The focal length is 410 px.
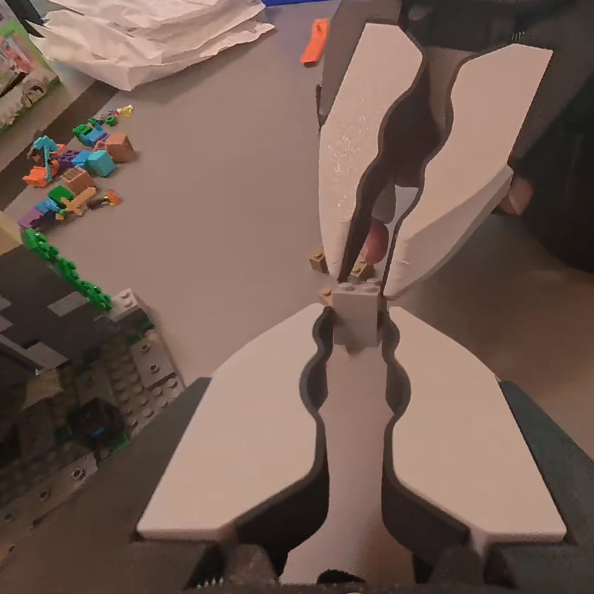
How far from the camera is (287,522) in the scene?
6.6 centimetres

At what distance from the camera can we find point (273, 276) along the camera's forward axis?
257mm

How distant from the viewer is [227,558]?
0.200 feet

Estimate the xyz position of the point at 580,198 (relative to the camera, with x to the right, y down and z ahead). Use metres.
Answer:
(0.153, -0.052, 0.204)

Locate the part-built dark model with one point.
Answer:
(7, 354)

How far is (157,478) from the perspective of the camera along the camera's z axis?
0.235 feet

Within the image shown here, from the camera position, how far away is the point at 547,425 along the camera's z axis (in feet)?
0.240

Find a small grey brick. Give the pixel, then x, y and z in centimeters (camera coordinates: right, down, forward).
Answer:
(354, 320), at (2.1, 0.9, 13.9)

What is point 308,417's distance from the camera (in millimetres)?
82

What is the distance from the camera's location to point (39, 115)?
0.500 m

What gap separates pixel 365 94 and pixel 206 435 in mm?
127

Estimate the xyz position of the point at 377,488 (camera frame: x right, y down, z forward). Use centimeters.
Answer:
(3.5, 8.2, 16.1)

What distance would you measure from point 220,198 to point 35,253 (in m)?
0.139

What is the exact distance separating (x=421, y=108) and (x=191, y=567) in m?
0.156

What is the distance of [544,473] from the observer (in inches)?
2.50

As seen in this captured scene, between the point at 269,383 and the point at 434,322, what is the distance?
0.136 meters
